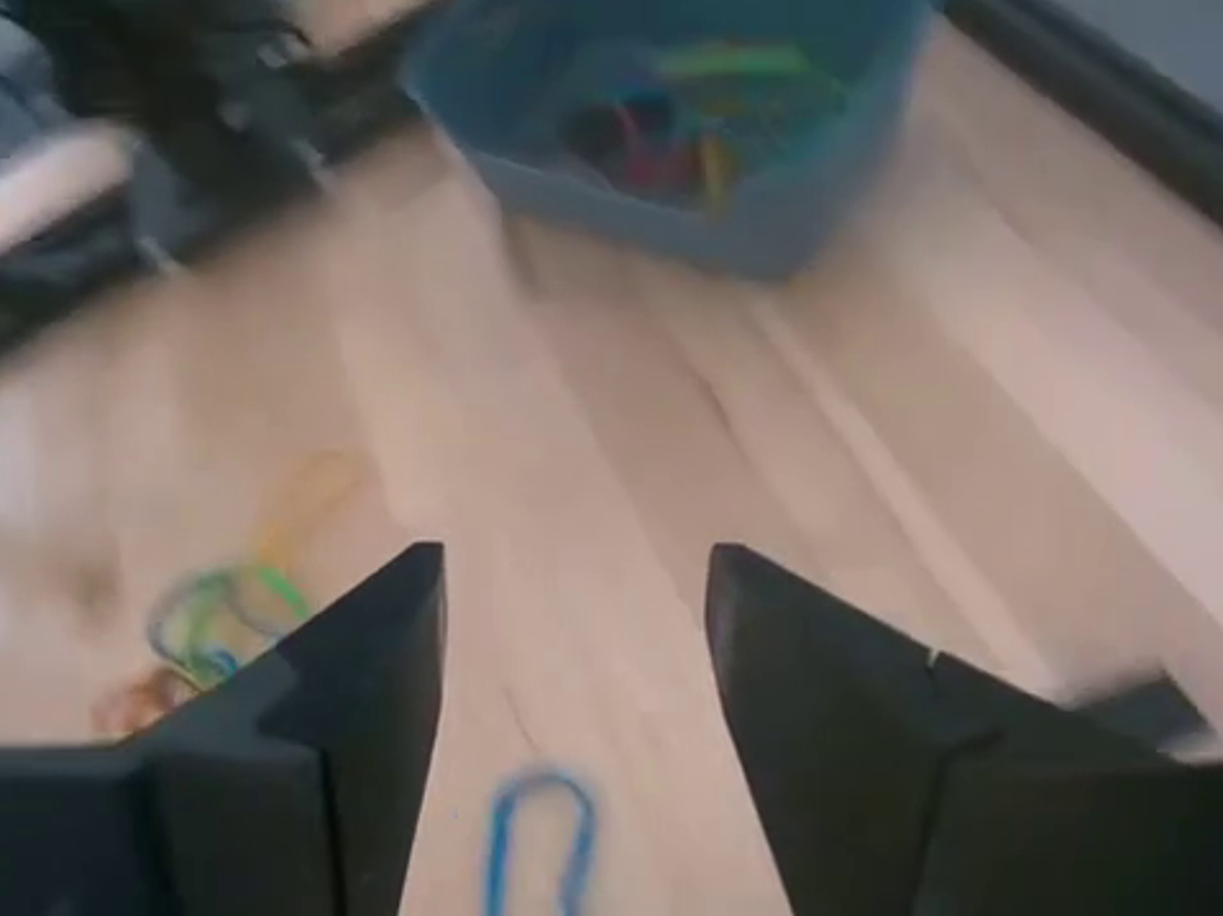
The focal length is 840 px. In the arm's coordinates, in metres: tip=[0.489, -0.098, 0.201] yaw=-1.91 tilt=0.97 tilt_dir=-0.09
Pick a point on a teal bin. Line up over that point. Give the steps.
Teal bin: pixel (520, 57)
Spot straight below the gripper: (740, 823)
Error right in the image ≈ -0.052 m
Error up in the image ≈ 0.360 m
Image right, in the arm's axes = (cos(yaw), sin(yaw)) = (cos(-1.91), sin(-1.91)) = (-0.333, -0.943)
Image up, in the arm's axes = (-sin(yaw), cos(yaw)) = (0.943, -0.333)
Move = error right × image right + error up × image up = -0.052 × (-0.333, -0.943) + 0.360 × (0.943, -0.333) = (0.357, -0.071) m
Goal = tip + move = (0.489, -0.098) + (0.357, -0.071) = (0.846, -0.169) m
Distance to move = √(0.357² + (-0.071)²) = 0.364 m
Lined up before moving (within 0.02 m)? 0.364 ≥ 0.02, so no
